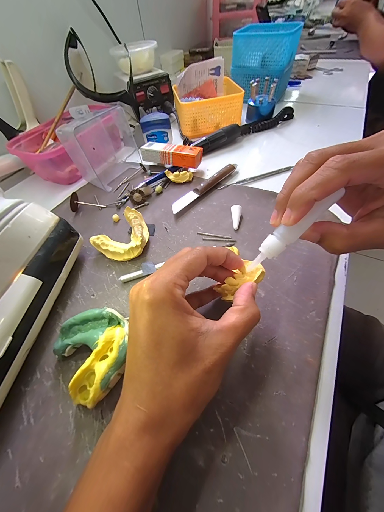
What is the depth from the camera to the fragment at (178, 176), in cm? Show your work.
Edge pixels: (166, 176), (193, 177)
Physical size across the view ~ 4.3 cm
Size in the image = sqrt((193 - 166)**2 + (177 - 176)**2) = 27 px
Focal length ~ 190 px
Depth = focal length * physical size / size in the image = 190 * 4.3 / 27 = 30.3 cm
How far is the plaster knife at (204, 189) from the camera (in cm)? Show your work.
Edge pixels: (172, 210), (236, 164)
Physical size across the view ~ 12.2 cm
Size in the image = sqrt((236 - 172)**2 + (210 - 164)**2) = 79 px
Depth = focal length * physical size / size in the image = 190 * 12.2 / 79 = 29.3 cm
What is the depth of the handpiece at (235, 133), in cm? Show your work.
Edge pixels: (192, 146), (292, 108)
Physical size across the view ~ 21.7 cm
Size in the image = sqrt((292 - 192)**2 + (146 - 108)**2) = 107 px
Depth = focal length * physical size / size in the image = 190 * 21.7 / 107 = 38.5 cm
